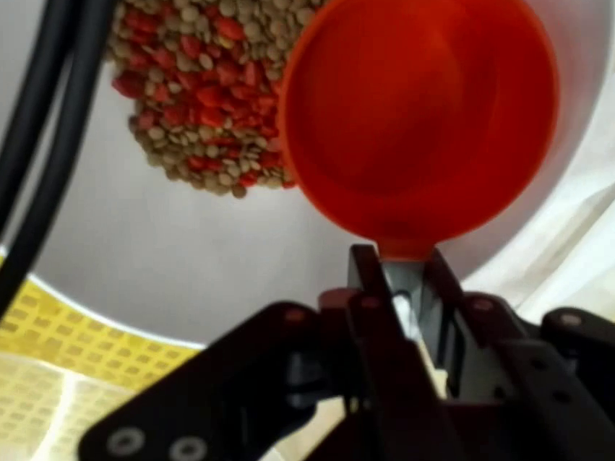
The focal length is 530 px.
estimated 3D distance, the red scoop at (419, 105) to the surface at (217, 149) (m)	0.072
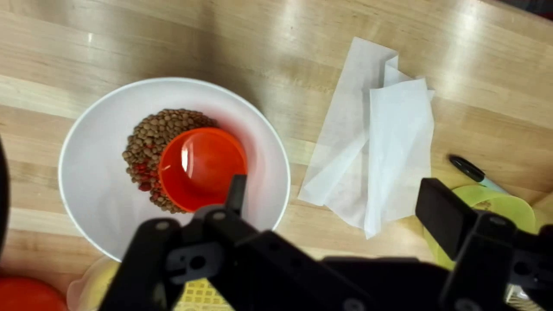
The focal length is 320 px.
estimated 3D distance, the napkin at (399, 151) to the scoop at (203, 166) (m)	0.206
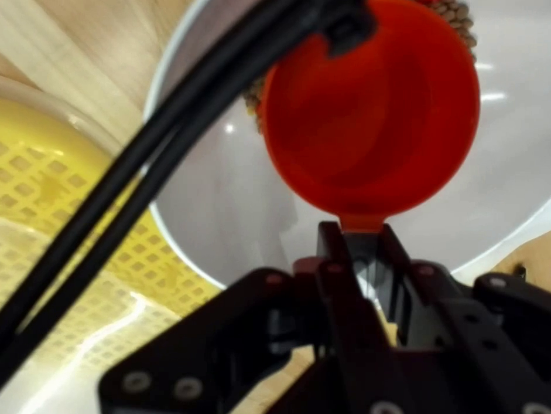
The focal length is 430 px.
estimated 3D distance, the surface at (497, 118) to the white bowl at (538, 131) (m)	0.019
